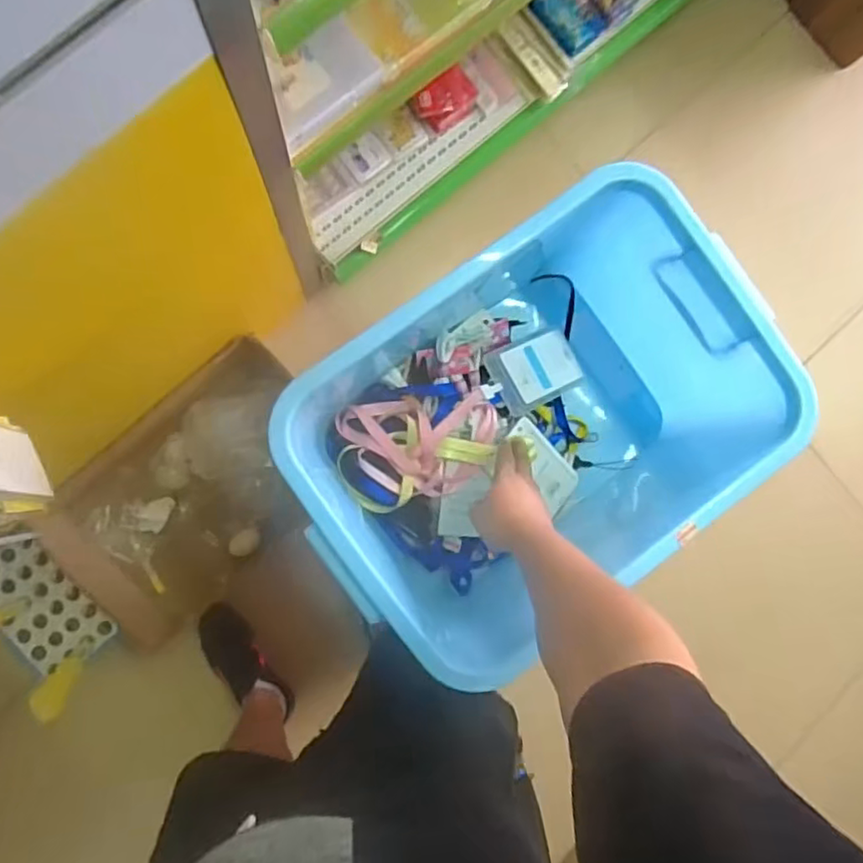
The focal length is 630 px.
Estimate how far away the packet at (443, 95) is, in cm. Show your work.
Opposite edges: (418, 119), (471, 80)
Physical size: about 12.0 cm
Apparent size = sqrt((471 - 418)^2 + (119 - 80)^2) = 66 px
Distance = focal length * physical size / apparent size = 630 * 12.0 / 66 = 114.5 cm
